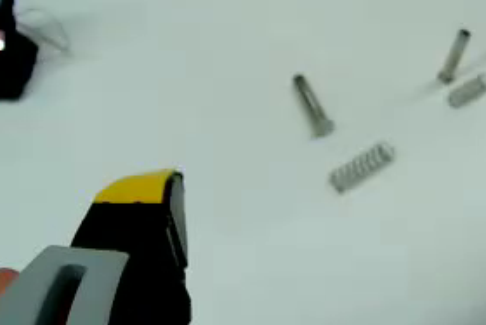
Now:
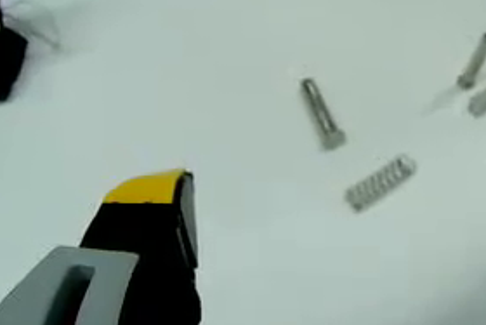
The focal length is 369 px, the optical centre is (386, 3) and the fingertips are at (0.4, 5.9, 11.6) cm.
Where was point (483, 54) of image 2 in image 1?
[460, 50]
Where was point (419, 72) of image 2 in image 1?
[403, 65]
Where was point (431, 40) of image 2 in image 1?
[413, 40]
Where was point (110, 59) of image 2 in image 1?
[114, 64]
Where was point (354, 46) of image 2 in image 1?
[342, 45]
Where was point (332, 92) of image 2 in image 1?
[322, 86]
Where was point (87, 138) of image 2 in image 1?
[93, 135]
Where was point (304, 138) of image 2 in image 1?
[295, 127]
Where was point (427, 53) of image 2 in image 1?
[410, 51]
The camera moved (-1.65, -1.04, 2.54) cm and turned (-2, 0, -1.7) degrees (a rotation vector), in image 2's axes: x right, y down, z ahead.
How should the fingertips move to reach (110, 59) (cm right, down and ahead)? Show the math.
In image 1: (114, 64)
Lens distortion: too large to triangulate
Estimated depth ≈ 24.2 cm
Right of the camera ≈ -23.0 cm
Down from the camera ≈ 4.7 cm
From the fingertips = (right, down, depth) - fingertips = (-23.0, 4.7, 24.2) - (0.4, 5.9, 11.6) = (-23.4, -1.2, 12.6) cm
Between the fingers? no
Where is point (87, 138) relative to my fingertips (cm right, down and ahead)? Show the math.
In image 1: (93, 135)
Lens distortion: too large to triangulate
Estimated depth ≈ 18.4 cm
Right of the camera ≈ -21.1 cm
Down from the camera ≈ 9.5 cm
From the fingertips = (right, down, depth) - fingertips = (-21.1, 9.5, 18.4) - (0.4, 5.9, 11.6) = (-21.5, 3.6, 6.8) cm
Between the fingers? no
